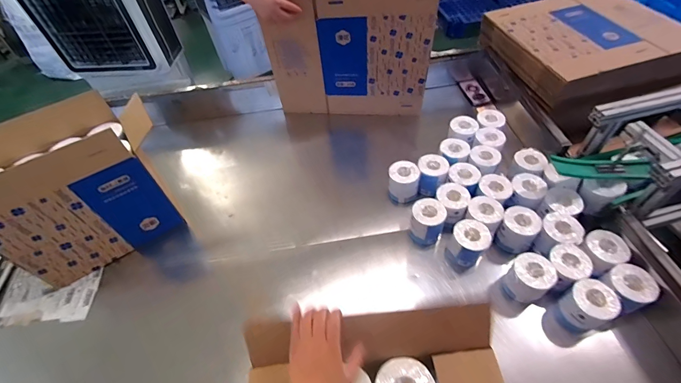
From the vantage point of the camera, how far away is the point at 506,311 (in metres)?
0.927

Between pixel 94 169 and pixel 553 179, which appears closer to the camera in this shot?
pixel 94 169

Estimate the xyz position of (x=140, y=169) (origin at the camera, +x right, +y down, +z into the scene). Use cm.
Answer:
(-57.4, -6.2, 95.3)

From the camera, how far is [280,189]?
1.213 metres

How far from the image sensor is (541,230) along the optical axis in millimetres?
969

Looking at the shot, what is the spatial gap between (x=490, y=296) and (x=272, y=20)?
1.083 m

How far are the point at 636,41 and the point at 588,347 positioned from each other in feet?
3.905

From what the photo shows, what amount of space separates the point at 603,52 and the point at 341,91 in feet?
3.320

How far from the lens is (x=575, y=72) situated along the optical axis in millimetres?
1176

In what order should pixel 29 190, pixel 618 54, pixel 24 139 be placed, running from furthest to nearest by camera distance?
pixel 618 54, pixel 24 139, pixel 29 190

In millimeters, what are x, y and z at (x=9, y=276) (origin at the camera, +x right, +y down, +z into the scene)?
(-1425, 365, 1431)

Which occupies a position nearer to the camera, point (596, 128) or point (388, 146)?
point (596, 128)

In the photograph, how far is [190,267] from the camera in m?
1.194

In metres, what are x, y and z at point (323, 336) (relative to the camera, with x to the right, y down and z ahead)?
(-0.024, 0.208, 0.478)

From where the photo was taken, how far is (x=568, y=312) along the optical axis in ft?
2.827

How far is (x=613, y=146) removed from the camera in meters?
1.303

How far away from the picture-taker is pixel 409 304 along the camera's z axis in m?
0.955

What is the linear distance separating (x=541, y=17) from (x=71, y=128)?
1825 millimetres

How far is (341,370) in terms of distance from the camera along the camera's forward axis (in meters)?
0.470

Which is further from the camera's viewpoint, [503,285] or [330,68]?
[330,68]

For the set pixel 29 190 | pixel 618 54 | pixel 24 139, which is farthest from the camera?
pixel 618 54

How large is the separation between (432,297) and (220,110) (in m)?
1.239

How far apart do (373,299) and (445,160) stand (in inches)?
20.23
